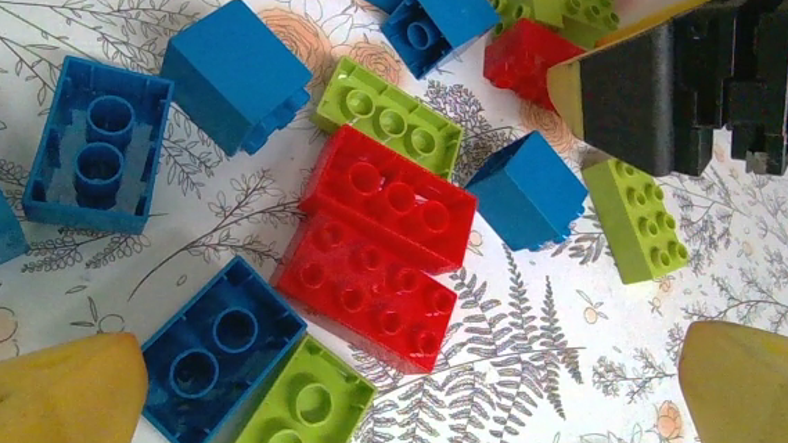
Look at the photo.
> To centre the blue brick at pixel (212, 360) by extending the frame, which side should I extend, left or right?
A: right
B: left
B
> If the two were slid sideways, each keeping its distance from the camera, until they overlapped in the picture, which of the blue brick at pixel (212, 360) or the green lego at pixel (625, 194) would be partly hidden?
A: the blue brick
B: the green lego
B
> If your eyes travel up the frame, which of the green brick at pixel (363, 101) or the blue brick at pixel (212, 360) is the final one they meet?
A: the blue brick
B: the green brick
B
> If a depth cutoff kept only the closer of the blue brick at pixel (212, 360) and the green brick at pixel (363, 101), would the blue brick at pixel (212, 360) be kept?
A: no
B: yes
B
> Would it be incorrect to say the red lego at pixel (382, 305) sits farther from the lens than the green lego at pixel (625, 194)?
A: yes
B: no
A
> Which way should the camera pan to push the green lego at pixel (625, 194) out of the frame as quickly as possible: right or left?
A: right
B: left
B
